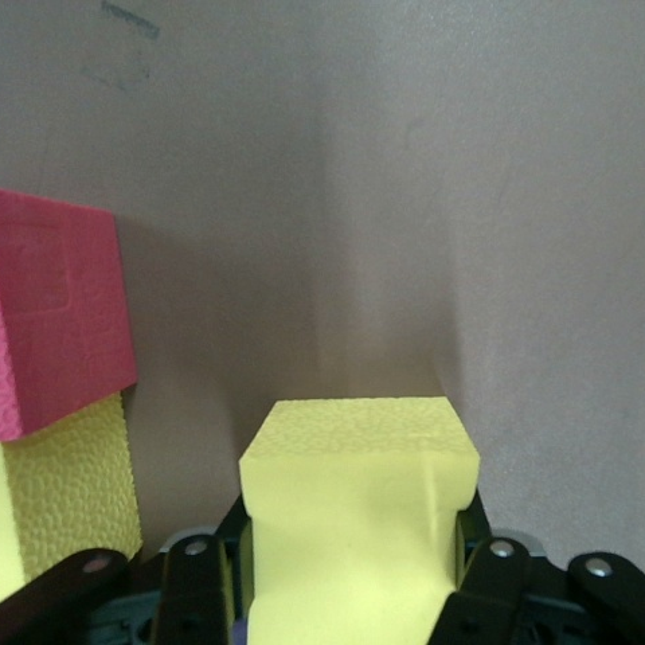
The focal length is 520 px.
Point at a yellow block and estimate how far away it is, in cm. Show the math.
Location: (356, 484)
Opposite edges: (253, 521), (453, 521)
Apparent size = 453 − 253 = 200 px
True size ≈ 5.1 cm
Depth = focal length × true size / apparent size = 520 × 5.1 / 200 = 13.3 cm
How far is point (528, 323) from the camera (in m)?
0.185
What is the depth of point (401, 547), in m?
0.135
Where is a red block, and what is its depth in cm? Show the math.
Location: (46, 336)
Opposite edges: (48, 199), (48, 425)
Apparent size = 425 − 199 = 226 px
True size ≈ 6.1 cm
Depth = focal length × true size / apparent size = 520 × 6.1 / 226 = 14.0 cm
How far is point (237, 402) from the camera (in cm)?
18.4
